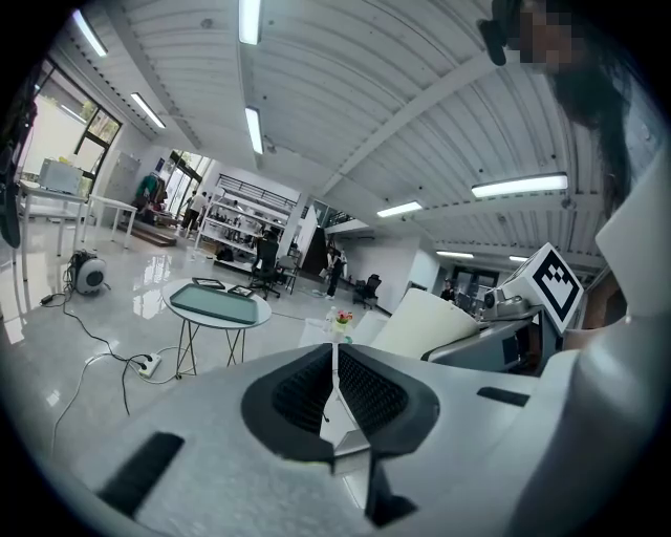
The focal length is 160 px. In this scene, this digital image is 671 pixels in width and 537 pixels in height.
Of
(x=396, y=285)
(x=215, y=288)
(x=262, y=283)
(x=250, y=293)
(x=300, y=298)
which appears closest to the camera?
(x=215, y=288)

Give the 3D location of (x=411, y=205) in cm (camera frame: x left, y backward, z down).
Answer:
(-136.1, -259.2, -113.3)

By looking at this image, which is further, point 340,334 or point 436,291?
point 436,291

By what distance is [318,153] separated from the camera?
8.731ft

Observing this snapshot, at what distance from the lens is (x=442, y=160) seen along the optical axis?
176.0cm

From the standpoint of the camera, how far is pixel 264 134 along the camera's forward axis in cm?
236.1

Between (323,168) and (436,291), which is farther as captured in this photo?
(436,291)

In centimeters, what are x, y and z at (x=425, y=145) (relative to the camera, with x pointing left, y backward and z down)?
(-119.5, -164.5, -164.5)

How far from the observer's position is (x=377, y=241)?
5.59m

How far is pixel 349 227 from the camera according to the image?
5218 millimetres

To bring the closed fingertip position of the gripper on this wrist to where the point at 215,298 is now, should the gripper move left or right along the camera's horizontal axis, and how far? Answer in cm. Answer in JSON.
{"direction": "left", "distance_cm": 53.7}

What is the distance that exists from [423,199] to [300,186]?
316.4 cm

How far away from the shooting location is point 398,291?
4.68m

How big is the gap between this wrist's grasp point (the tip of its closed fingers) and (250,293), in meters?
0.86

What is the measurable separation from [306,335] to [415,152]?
8.864 ft

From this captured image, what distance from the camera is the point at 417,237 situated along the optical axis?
14.880 feet

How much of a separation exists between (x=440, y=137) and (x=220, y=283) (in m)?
2.65

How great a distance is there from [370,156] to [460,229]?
2.84 m

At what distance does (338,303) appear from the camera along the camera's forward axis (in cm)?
418.9

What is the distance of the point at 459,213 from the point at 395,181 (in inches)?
54.60

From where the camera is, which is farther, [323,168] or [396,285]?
[396,285]

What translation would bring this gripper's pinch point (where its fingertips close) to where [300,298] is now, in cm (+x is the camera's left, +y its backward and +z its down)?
(79.1, -332.1, 62.3)

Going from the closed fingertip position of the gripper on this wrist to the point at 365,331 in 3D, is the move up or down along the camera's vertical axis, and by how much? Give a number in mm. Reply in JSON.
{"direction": "down", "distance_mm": 300}

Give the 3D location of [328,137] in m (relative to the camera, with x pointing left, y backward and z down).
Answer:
(0.116, -2.164, -2.123)

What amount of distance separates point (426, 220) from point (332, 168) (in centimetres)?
261.8

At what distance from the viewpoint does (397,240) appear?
16.580ft

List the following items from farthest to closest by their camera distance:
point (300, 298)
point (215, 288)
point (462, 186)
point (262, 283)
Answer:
point (300, 298), point (262, 283), point (462, 186), point (215, 288)
